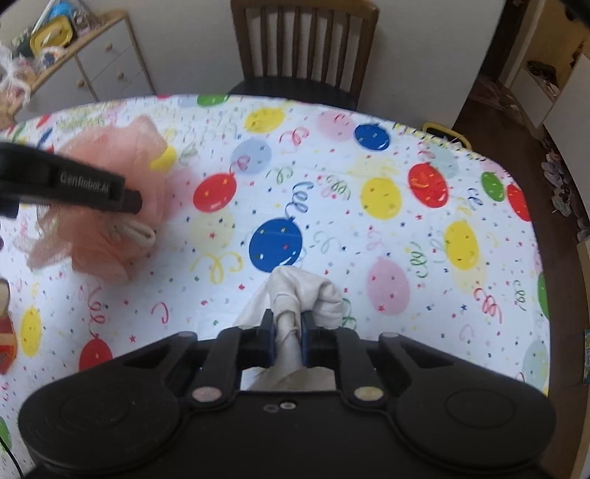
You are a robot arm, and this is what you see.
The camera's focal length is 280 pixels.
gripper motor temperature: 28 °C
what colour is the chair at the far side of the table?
dark brown
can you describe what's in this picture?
a black gripper holds a bunched white cloth over a table with a party-themed covering, with a sheer pink fabric bundle and another black arm part on the left and a wooden chair behind.
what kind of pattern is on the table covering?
it's printed with colourful balloons, curly streamers and confetti dots.
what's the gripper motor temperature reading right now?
28 °C
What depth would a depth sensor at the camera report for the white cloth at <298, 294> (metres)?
0.149 meters.
